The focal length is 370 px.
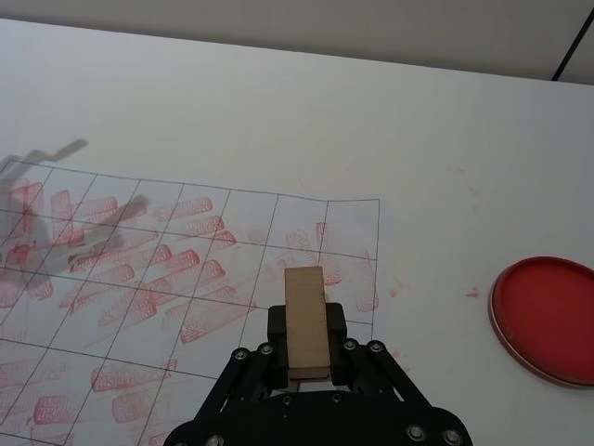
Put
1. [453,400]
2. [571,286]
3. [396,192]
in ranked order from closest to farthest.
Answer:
[453,400] < [571,286] < [396,192]

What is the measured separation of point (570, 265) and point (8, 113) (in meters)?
0.393

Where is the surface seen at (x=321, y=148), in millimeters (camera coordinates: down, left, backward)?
(-53, -16, -257)

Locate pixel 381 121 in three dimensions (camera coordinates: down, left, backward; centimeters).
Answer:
(-7.6, -6.2, -27.1)

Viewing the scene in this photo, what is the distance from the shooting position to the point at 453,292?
0.198 m

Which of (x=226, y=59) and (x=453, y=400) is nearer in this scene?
(x=453, y=400)

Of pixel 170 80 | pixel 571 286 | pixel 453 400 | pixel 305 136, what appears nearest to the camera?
pixel 453 400

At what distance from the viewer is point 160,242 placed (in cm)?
21.8

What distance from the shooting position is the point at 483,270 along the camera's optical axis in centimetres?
20.5

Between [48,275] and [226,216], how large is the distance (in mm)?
107

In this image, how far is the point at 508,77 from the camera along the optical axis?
0.299m

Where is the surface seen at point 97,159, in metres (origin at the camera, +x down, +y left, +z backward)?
(-0.045, 0.141, -0.254)

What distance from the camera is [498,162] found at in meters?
0.248

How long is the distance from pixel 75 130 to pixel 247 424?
0.258 meters

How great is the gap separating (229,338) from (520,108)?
0.268m

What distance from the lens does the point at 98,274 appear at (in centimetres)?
20.7

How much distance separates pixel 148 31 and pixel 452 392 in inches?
16.02

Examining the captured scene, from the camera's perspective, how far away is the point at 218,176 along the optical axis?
0.244 m

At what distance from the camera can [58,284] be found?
0.672ft

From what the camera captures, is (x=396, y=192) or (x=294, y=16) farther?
(x=294, y=16)

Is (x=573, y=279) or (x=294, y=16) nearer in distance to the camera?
(x=573, y=279)

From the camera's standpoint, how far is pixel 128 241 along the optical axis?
219mm

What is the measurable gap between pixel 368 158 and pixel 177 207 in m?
0.131
